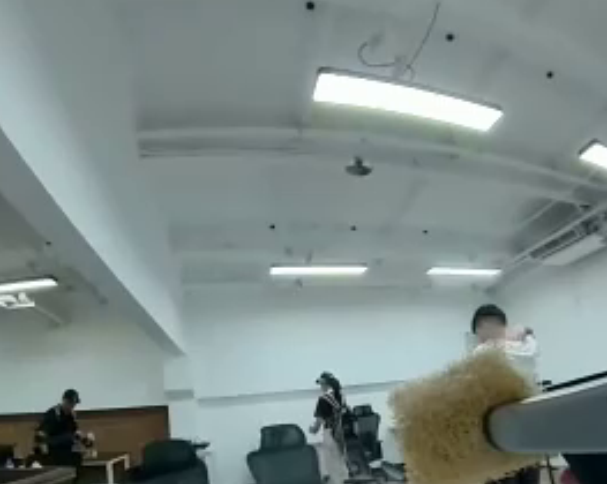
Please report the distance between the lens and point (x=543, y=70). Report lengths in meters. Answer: 2.741 m.
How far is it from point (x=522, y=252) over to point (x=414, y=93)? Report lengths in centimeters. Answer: 399.9 cm.
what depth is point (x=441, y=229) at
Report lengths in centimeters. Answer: 490.6 cm.
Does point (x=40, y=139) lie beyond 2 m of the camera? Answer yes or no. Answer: No.
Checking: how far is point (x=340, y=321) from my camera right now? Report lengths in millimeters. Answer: 5326 mm.
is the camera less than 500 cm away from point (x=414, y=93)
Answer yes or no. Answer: Yes.
